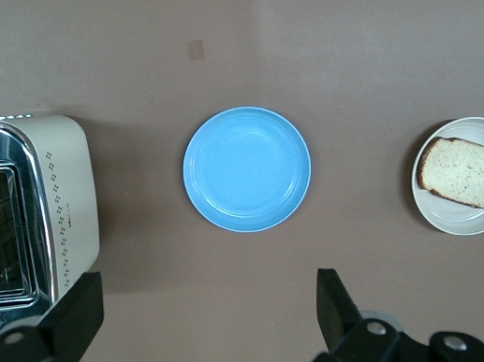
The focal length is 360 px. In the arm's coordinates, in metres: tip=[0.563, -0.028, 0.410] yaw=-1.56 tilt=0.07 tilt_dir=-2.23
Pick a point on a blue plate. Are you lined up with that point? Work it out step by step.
Blue plate: pixel (247, 163)
Spot straight below the gripper: (214, 147)
Error right in the image ~ 0.052 m
Error up in the image ~ -0.028 m
Image right, in the arm's axes = (cos(yaw), sin(yaw)) = (cos(-1.56), sin(-1.56)) = (0.011, -1.000)
Image up, in the arm's axes = (-sin(yaw), cos(yaw)) = (1.000, 0.011)
Move = error right * image right + error up * image up = 0.052 * (0.011, -1.000) + (-0.028) * (1.000, 0.011) = (-0.027, -0.052) m
Goal = tip + move = (0.563, -0.028) + (-0.027, -0.052) = (0.536, -0.080) m
Distance to move = sqrt((-0.027)**2 + (-0.052)**2) = 0.059 m
Lined up (within 0.02 m)? 0.059 >= 0.02, so no
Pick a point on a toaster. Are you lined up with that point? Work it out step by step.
Toaster: pixel (21, 170)
Spot straight below the gripper: (214, 147)
Error right in the image ~ -0.208 m
Error up in the image ~ 0.005 m, after correcting for the viewing angle (in raw pixels, the point is below the landing spot)
Image right, in the arm's axes = (cos(yaw), sin(yaw)) = (cos(-1.56), sin(-1.56)) = (0.011, -1.000)
Image up, in the arm's axes = (-sin(yaw), cos(yaw)) = (1.000, 0.011)
Move = error right * image right + error up * image up = -0.208 * (0.011, -1.000) + 0.005 * (1.000, 0.011) = (0.003, 0.208) m
Goal = tip + move = (0.563, -0.028) + (0.003, 0.208) = (0.566, 0.180) m
Distance to move = sqrt(0.003**2 + 0.208**2) = 0.208 m
Lined up (within 0.02 m)? 0.208 >= 0.02, so no
